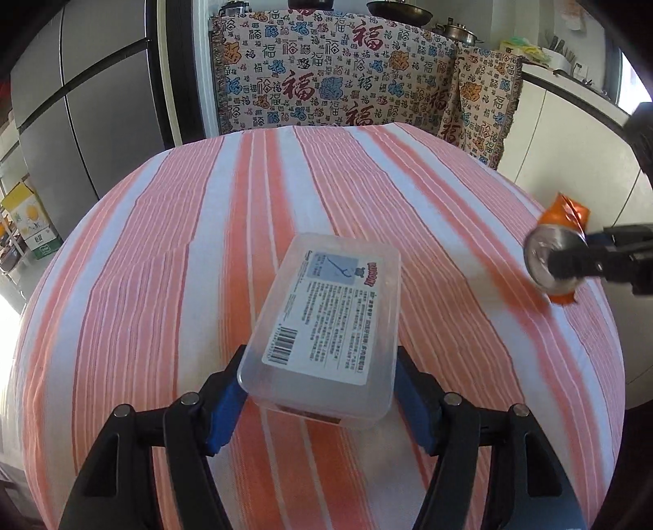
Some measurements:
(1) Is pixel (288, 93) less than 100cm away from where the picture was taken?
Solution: yes
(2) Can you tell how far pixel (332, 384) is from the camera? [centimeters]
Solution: 8.6cm
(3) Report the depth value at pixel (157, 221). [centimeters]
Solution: 18.7cm
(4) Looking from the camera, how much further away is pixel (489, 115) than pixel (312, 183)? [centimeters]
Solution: 40.4cm
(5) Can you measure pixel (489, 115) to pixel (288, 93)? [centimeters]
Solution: 75.4cm
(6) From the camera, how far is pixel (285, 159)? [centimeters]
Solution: 26.0cm
